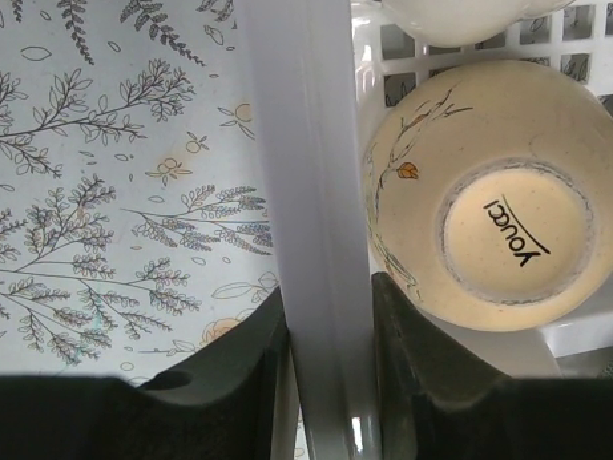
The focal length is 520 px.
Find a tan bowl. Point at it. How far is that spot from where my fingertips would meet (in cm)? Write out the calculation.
Where the fingertips would meet: at (337, 282), depth ~ 14.9 cm
Tan bowl: at (499, 176), depth ~ 16.3 cm
Ahead = object depth - fingertip depth = 16.3 - 14.9 = 1.4 cm
Right of the fingertips ~ 5.1 cm
Down from the fingertips ~ -3.2 cm
Distance = sqrt(ahead**2 + right**2 + down**2) = sqrt(1.4**2 + 5.1**2 + (-3.2)**2) = 6.2 cm
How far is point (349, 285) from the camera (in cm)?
9.8
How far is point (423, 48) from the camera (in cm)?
20.8
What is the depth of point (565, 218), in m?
0.164
